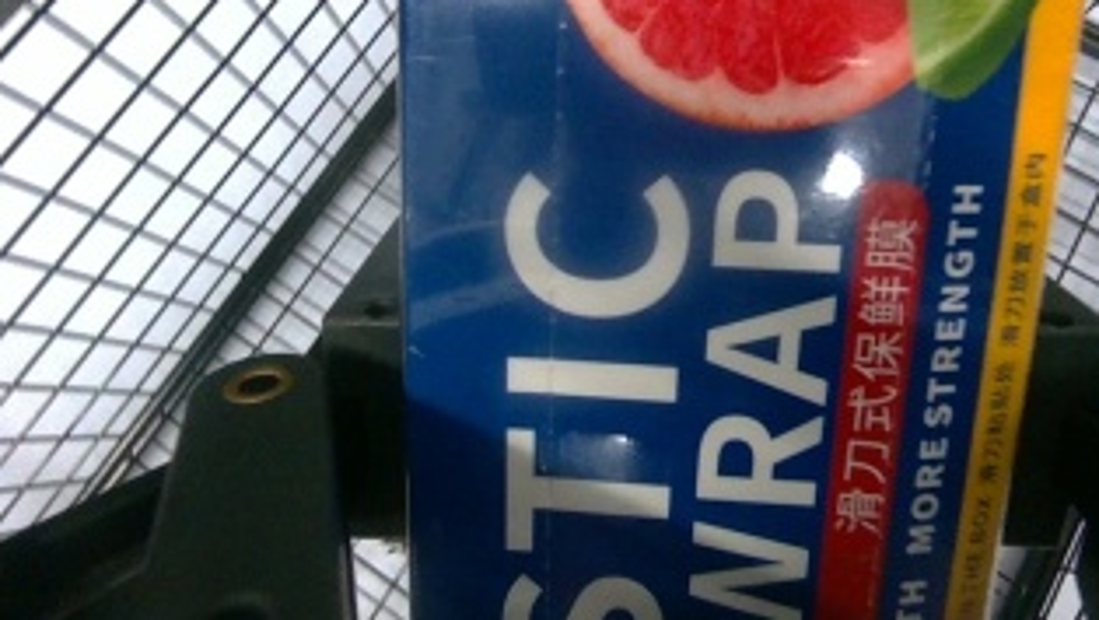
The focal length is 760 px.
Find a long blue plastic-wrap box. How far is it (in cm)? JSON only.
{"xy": [701, 229], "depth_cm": 5.5}
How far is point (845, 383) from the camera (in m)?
0.056
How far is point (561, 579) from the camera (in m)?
0.060
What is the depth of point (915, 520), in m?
0.058
